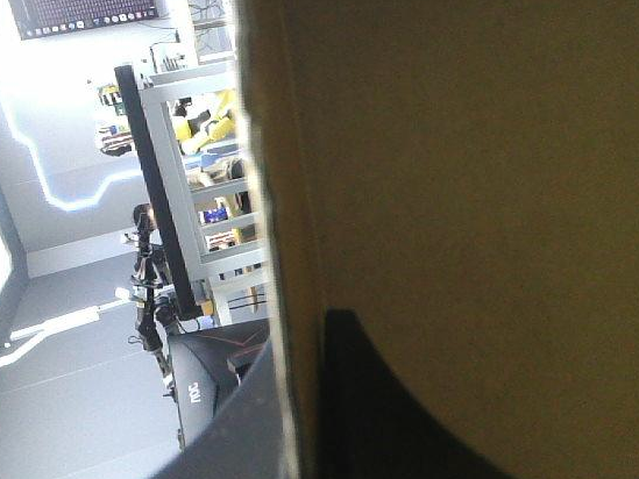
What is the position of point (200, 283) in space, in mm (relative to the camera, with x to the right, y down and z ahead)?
(-401, 147, 1952)

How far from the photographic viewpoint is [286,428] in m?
0.08

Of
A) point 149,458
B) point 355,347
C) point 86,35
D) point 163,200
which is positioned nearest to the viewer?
point 355,347

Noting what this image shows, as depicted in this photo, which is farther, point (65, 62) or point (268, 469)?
point (65, 62)

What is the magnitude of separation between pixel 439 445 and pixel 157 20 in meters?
5.24

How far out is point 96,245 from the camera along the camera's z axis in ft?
17.49

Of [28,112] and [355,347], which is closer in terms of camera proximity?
[355,347]

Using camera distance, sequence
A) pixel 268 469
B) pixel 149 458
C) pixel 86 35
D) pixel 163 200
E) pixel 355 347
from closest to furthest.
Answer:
1. pixel 268 469
2. pixel 355 347
3. pixel 163 200
4. pixel 149 458
5. pixel 86 35

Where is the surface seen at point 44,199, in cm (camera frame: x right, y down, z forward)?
(-243.5, -35.9, 510.2)

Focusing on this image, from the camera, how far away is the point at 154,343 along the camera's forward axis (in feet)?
6.25

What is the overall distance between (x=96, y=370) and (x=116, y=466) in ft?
2.88

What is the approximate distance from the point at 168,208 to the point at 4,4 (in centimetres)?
375.4

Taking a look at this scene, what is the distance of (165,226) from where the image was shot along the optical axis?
1.81m

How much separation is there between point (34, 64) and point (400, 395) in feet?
17.51

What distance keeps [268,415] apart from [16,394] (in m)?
4.73

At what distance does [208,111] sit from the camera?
405.4 cm

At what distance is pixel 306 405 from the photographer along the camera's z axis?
0.298 feet

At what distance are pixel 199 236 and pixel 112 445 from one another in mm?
2440

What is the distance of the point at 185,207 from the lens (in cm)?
181.6

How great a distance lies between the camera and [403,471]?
67 millimetres

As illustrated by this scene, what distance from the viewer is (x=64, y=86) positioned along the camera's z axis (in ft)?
15.65

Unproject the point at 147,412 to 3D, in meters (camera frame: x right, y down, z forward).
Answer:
(-1.148, 1.148, 3.930)
